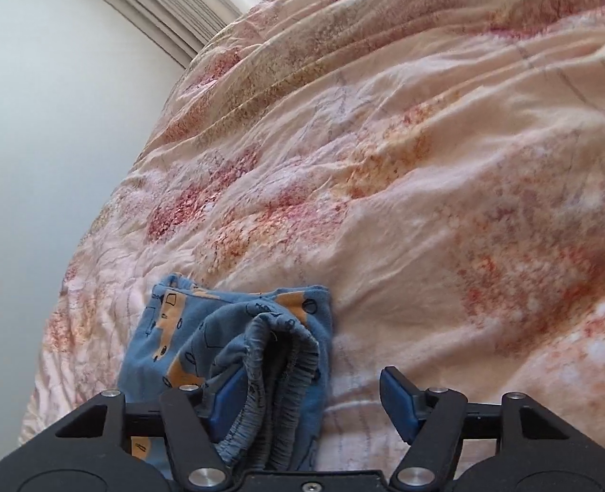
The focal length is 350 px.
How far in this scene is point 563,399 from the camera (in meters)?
0.10

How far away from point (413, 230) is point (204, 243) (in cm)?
24.0

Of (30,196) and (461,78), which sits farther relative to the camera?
(30,196)

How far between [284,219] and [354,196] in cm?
6.1

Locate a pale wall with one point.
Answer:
(13, 151)

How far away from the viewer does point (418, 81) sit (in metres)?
0.27

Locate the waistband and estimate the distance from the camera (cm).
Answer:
(280, 365), 15.3 cm

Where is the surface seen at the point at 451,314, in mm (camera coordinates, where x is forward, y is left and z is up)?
(157, -71, -31)

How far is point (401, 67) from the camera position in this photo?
0.992ft

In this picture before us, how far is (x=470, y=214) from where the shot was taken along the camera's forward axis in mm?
163

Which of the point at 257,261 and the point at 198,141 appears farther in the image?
the point at 198,141

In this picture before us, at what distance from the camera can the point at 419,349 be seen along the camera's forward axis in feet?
0.53

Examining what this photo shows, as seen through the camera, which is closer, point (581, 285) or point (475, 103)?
point (581, 285)

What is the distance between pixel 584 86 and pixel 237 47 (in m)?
0.96

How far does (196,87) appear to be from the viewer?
3.148 ft

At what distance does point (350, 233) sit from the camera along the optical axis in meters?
0.22

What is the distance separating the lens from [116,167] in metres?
1.83

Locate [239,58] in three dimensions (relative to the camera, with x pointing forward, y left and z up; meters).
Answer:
(0.888, 0.175, 0.525)

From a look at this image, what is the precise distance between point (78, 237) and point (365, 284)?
1.79m
